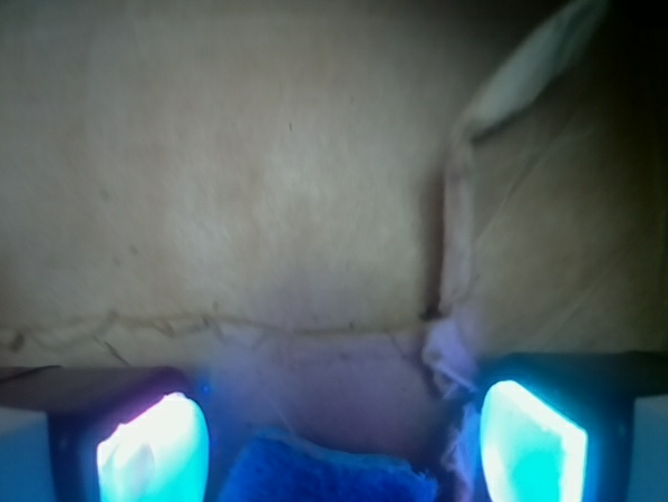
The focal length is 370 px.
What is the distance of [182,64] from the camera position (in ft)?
0.231

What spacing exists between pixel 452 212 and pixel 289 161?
3.2 centimetres

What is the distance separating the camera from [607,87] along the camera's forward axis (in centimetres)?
7.2

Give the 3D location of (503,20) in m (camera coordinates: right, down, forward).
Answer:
(0.036, -0.048, 0.075)

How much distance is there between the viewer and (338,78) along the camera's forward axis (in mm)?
72

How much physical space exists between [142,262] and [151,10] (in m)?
0.051

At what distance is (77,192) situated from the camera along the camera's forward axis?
0.067 m

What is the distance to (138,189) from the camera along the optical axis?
6.8 centimetres

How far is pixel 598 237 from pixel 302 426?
6.9 centimetres

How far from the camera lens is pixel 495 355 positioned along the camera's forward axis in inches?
2.73

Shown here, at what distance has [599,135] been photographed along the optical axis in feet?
0.235

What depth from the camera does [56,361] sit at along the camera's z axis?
0.209 feet

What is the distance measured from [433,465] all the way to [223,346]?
0.150 ft

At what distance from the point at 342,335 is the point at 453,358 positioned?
0.021 metres

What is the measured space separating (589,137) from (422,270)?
43 mm

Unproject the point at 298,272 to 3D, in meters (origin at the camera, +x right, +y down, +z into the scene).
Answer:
(-0.007, 0.004, 0.069)

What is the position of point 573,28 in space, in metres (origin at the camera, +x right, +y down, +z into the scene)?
(0.047, -0.044, 0.069)

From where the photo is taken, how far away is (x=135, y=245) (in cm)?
6.7
